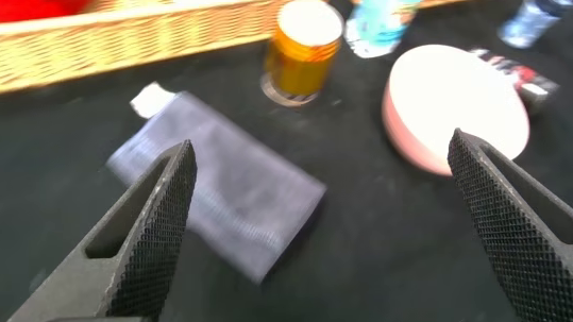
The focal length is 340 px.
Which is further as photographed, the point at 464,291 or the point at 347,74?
the point at 347,74

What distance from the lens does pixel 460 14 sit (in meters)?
0.525

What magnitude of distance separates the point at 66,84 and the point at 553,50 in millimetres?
684

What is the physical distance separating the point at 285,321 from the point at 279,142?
16.8cm

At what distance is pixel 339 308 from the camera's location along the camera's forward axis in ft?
0.941

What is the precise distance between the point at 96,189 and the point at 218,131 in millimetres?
114

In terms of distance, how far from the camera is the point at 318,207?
1.082 ft

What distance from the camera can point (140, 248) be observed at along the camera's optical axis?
0.263 feet

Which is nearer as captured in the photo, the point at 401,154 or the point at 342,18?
the point at 401,154

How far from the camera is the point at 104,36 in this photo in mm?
321

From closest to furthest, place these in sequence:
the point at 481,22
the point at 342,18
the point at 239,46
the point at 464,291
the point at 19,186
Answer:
1. the point at 19,186
2. the point at 464,291
3. the point at 239,46
4. the point at 342,18
5. the point at 481,22

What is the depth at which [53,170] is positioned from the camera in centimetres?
29.0

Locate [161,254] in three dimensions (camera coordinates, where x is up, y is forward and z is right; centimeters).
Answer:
(-2.5, 9.1, -3.3)

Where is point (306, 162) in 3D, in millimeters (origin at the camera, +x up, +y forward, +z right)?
(-1, 352, 21)

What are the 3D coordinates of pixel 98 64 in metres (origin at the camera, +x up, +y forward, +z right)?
(0.096, 0.342, -0.186)

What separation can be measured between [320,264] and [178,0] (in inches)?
11.89

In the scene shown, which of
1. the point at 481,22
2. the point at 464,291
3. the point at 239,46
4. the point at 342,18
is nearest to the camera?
the point at 464,291

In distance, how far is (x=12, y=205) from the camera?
10.65 inches

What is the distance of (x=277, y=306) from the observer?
277 mm

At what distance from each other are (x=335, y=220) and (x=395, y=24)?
24.5cm

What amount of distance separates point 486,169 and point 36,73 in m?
0.374

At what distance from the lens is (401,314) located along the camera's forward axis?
29.6 cm
